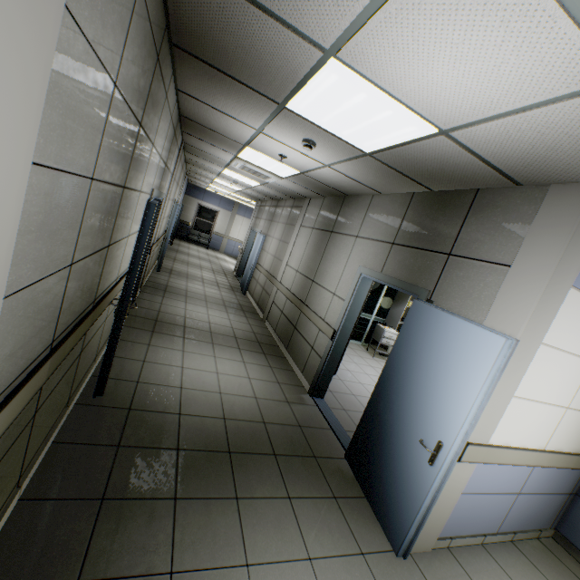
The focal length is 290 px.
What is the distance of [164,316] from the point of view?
219 inches

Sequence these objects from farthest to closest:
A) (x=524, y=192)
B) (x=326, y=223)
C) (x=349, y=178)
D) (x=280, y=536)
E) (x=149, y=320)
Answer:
(x=326, y=223)
(x=149, y=320)
(x=349, y=178)
(x=524, y=192)
(x=280, y=536)

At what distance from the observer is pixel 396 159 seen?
2.89m

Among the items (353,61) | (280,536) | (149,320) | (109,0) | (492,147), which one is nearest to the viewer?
(109,0)

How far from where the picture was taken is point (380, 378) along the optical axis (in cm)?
325

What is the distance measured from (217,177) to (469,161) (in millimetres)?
8363

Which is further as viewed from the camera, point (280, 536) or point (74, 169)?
point (280, 536)

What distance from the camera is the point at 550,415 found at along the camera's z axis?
2.71 meters

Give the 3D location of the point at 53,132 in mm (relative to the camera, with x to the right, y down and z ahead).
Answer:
(-844, -562, 1037)

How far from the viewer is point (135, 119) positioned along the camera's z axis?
6.64 ft

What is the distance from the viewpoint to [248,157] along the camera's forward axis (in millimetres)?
5121

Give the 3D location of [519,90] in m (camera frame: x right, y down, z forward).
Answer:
(1.18, -1.03, 1.49)

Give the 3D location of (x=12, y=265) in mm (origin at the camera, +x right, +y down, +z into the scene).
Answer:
(-983, -85, 1026)

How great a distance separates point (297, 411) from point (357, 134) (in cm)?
346

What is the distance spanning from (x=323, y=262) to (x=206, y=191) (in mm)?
14129

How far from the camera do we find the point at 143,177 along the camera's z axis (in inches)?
116

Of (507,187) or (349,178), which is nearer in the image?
(507,187)

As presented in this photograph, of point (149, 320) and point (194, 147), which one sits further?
point (194, 147)

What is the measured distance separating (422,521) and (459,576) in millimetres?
695

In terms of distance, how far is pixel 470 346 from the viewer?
7.74ft

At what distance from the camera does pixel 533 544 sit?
3191 millimetres

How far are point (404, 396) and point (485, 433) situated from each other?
68 centimetres

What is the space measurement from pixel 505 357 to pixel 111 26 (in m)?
3.00
